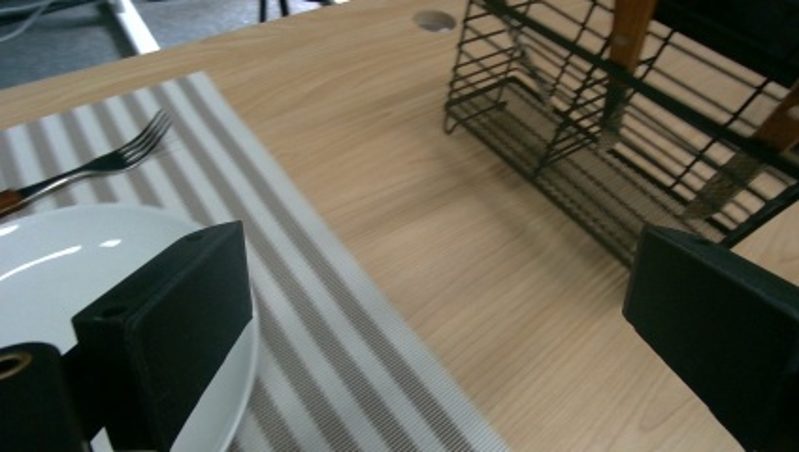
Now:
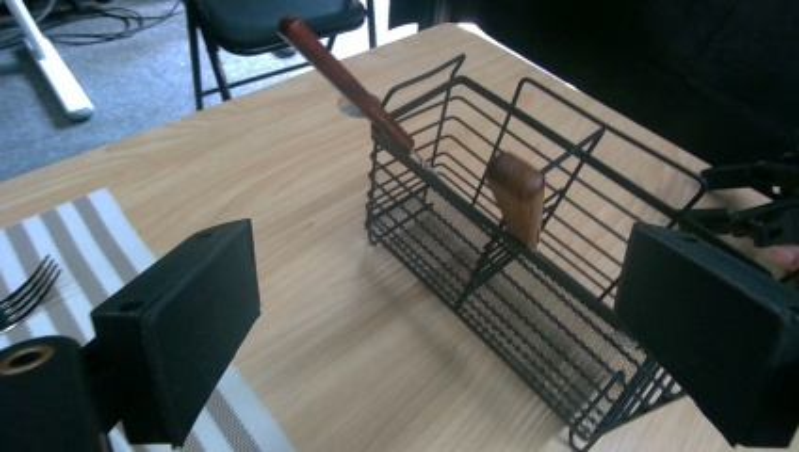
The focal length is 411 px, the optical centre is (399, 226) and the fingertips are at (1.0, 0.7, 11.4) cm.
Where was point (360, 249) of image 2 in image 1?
[435, 137]
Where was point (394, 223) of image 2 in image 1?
[476, 110]
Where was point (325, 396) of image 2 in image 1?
[403, 247]
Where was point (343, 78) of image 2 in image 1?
out of view
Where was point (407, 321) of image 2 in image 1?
[480, 197]
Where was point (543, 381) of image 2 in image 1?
[621, 249]
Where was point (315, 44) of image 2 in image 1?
out of view
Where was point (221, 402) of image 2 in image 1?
[308, 241]
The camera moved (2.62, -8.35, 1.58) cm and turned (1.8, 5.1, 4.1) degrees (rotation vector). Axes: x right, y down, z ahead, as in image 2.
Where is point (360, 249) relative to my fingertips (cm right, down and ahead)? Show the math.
Match in image 1: (435, 137)
Lens distortion: small
With the camera's turn undone = (435, 137) rotated by (-1.8, -5.1, -4.1) degrees = (392, 150)
Shift in y = 150 - 249 = -99 px
Pixels from centre = 150 - 226 = -76 px
Depth = (focal length · move down - pixels from centre · move ahead) / shift = (411 · (-8.35) - (-76) · 1.58) / (-99) = (-3431.85 - (-120.08)) / (-99) = -3311.77 / (-99) = 33.5 cm
Right of the camera = (x - centre x) · depth / focal length = (360 - 399) · 33.5 / 411 = -3.2 cm
Down from the camera = (y - centre y) · depth / focal length = (249 - 226) · 33.5 / 411 = 1.9 cm
Offset = (right, down, depth) - fingertips = (-3.2, 1.9, 33.5) - (1.0, 0.7, 11.4) = (-4.2, 1.2, 22.1) cm
Would the fingertips close on that exact spot? no
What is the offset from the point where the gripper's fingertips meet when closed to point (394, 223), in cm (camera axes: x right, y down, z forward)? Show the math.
Match in image 1: (476, 110)
Lens distortion: small
With the camera's turn undone = (476, 110) rotated by (-1.8, -5.1, -4.1) degrees = (430, 121)
Shift in y = 121 - 223 = -102 px
Pixels from centre = 121 - 226 = -105 px
Depth = (focal length · move down - pixels from centre · move ahead) / shift = (411 · (-8.35) - (-105) · 1.58) / (-102) = (-3431.85 - (-165.9)) / (-102) = -3265.95 / (-102) = 32.0 cm
Right of the camera = (x - centre x) · depth / focal length = (394 - 399) · 32.0 / 411 = -0.4 cm
Down from the camera = (y - centre y) · depth / focal length = (223 - 226) · 32.0 / 411 = -0.2 cm
Offset = (right, down, depth) - fingertips = (-0.4, -0.2, 32.0) - (1.0, 0.7, 11.4) = (-1.4, -0.9, 20.6) cm
Would the fingertips close on that exact spot? no
